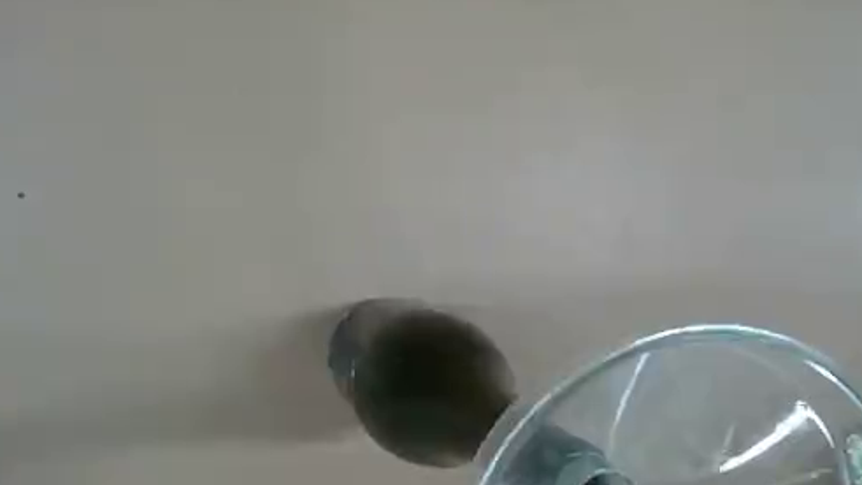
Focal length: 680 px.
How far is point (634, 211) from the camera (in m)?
0.555
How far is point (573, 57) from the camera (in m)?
0.522
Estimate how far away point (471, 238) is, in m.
0.507
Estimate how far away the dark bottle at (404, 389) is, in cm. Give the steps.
True size ≈ 7.8 cm
Opposite edges: (372, 436), (456, 317)
Size in the image = √((456 - 372)² + (436 - 317)²) = 146 px
Distance = focal length × true size / size in the image = 680 × 7.8 / 146 = 36.3 cm
